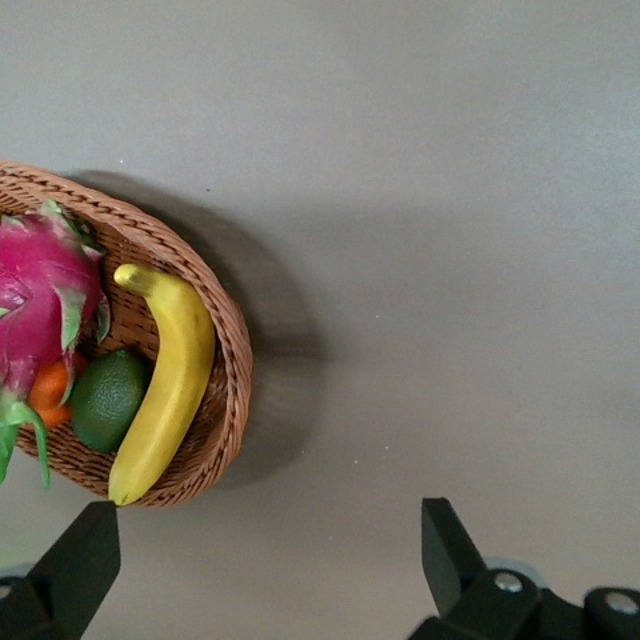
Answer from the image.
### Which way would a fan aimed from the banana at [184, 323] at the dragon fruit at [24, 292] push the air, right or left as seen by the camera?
left

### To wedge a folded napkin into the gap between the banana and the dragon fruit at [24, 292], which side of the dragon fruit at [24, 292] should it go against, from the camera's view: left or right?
right

